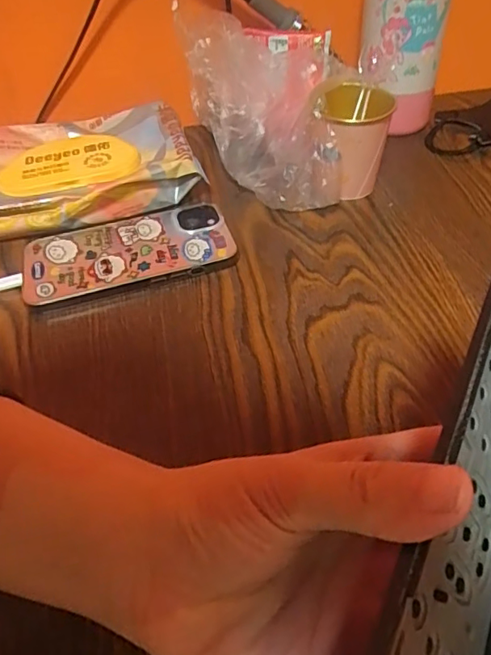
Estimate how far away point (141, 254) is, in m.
0.370
